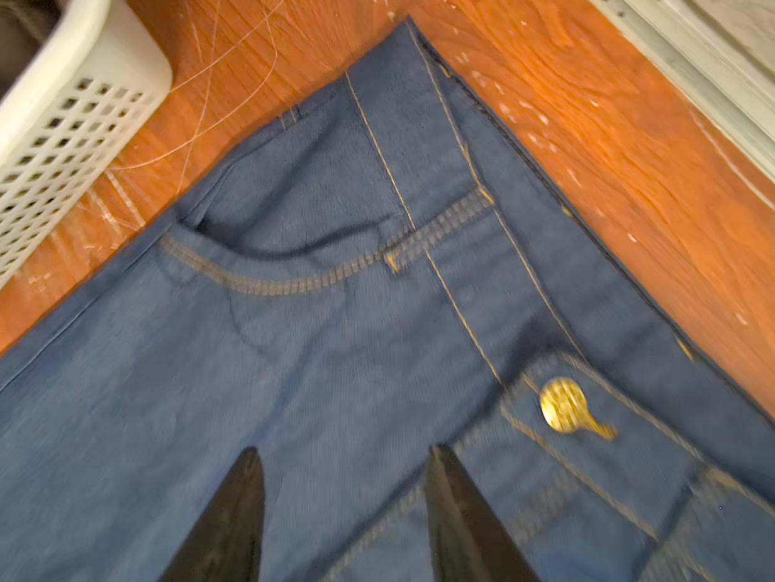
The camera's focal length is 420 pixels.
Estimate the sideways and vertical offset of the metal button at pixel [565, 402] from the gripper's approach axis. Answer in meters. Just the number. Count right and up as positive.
[+0.10, -0.07]
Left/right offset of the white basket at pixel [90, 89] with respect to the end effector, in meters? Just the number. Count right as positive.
-0.11
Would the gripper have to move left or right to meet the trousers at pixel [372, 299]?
right
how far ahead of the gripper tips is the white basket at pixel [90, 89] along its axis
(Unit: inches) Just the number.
5
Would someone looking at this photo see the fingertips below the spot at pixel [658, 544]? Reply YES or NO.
NO
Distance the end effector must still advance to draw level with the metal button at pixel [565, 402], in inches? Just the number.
3
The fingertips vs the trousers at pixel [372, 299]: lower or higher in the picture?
lower
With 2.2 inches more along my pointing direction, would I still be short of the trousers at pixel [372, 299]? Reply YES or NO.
YES
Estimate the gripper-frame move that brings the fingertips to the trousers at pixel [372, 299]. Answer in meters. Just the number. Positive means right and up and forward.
[+0.02, -0.04, +0.12]
